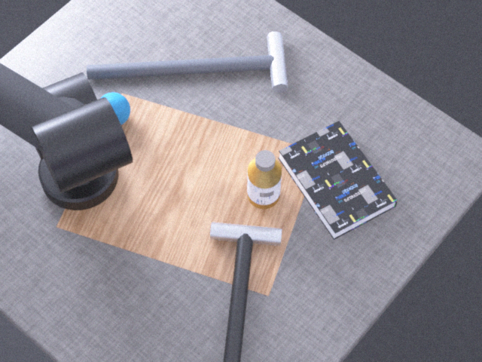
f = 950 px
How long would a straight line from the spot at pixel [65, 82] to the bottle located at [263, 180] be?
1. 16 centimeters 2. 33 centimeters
2
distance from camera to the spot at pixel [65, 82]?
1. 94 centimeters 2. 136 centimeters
2
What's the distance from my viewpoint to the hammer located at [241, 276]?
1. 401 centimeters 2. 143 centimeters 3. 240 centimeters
2
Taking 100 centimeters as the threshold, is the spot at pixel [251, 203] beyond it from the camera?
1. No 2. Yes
2
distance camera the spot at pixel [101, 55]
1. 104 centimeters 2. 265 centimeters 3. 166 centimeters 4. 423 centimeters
3
